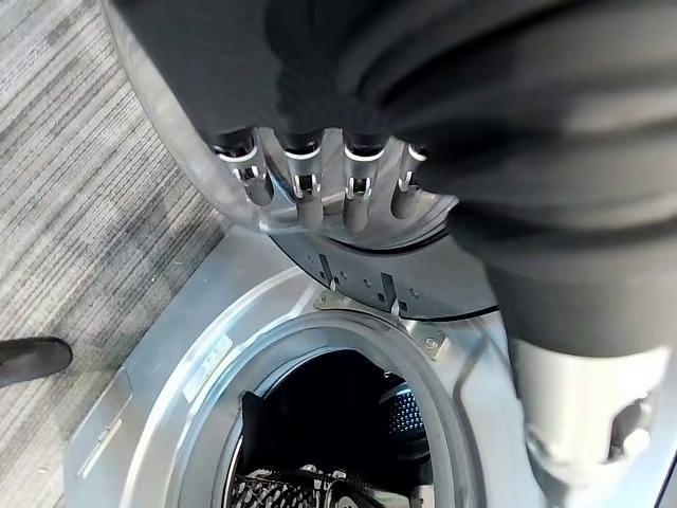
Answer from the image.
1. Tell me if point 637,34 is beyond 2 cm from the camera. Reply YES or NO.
YES.
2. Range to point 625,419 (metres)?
Point 625,419 sits about 0.076 m away.
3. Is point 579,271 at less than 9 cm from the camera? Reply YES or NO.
YES.
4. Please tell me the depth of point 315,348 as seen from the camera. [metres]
The depth is 0.422 m.
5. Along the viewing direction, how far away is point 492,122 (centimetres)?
The camera is 5.2 cm from point 492,122.
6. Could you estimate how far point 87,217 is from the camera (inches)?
Maybe 20.6 in.
